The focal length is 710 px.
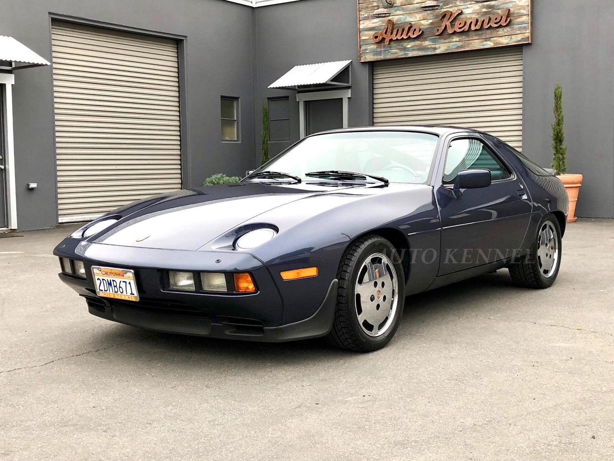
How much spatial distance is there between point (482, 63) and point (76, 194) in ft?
25.5

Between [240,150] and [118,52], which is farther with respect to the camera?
[240,150]

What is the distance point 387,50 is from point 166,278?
1145 centimetres

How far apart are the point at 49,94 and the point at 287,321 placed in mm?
9527

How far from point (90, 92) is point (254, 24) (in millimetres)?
4789

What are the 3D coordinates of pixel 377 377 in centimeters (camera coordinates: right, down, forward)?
(35, 73, 348)

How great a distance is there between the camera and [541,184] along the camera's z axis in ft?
18.9

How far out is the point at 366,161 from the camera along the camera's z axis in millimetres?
4820

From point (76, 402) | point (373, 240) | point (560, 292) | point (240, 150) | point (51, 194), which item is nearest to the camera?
point (76, 402)

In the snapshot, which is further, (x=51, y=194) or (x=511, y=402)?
(x=51, y=194)

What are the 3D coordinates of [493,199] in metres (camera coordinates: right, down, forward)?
(1.33, -0.22, 5.02)

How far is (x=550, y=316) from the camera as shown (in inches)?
189

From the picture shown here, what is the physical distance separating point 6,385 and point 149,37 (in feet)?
37.1

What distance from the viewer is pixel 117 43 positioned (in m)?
13.0

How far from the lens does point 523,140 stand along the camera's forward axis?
12818mm

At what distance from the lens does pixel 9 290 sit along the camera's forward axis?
6.04 metres

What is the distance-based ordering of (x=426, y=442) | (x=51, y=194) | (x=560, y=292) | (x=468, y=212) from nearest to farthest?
(x=426, y=442)
(x=468, y=212)
(x=560, y=292)
(x=51, y=194)

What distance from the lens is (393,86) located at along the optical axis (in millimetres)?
14358

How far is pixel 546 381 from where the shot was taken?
3.39 metres

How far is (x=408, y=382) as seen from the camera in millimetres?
3400

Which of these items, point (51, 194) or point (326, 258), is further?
point (51, 194)

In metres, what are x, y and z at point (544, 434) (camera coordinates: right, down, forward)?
(0.92, 0.79, 2.74)

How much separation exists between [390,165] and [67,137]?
29.1 ft
